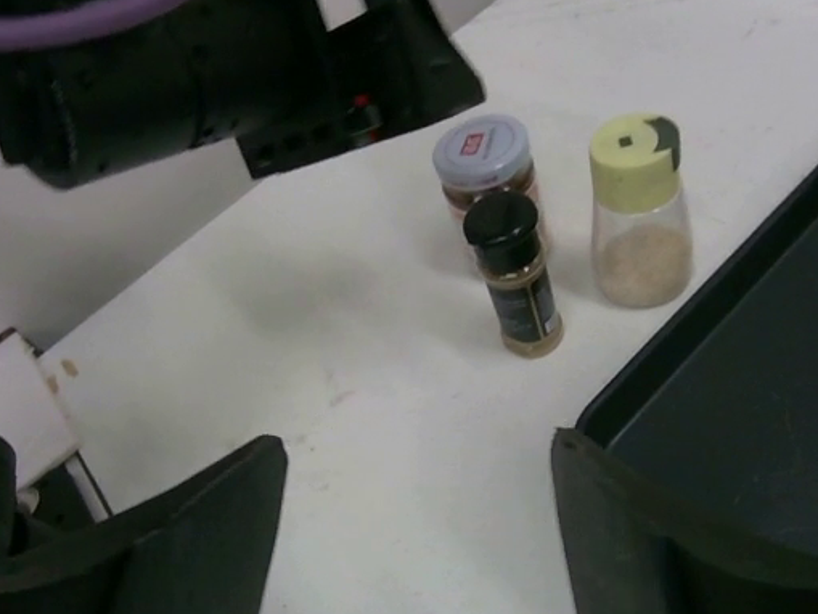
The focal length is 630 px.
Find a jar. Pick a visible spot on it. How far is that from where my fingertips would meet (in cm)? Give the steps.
Where the fingertips would meet: pixel (417, 446), depth ≈ 14.9 cm
Jar: pixel (484, 156), depth ≈ 38.7 cm
Ahead = object depth - fingertip depth = 38.7 - 14.9 = 23.8 cm
Right of the fingertips ≈ 3.3 cm
Down from the fingertips ≈ -14.6 cm
Distance = sqrt(ahead^2 + right^2 + down^2) = sqrt(23.8^2 + 3.3^2 + (-14.6)^2) = 28.1 cm
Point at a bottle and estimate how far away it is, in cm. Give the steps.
Pixel: (640, 217)
Edge pixels: (639, 114), (643, 306)
Apparent size = sqrt((643 - 639)^2 + (306 - 114)^2) = 192 px
Actual size ≈ 11.5 cm
Depth = focal length * actual size / apparent size = 630 * 11.5 / 192 = 37.7 cm
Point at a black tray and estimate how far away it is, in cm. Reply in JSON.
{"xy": [786, 399], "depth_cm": 34.0}
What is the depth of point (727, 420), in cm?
34.3
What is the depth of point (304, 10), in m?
0.251
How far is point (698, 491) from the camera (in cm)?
32.5
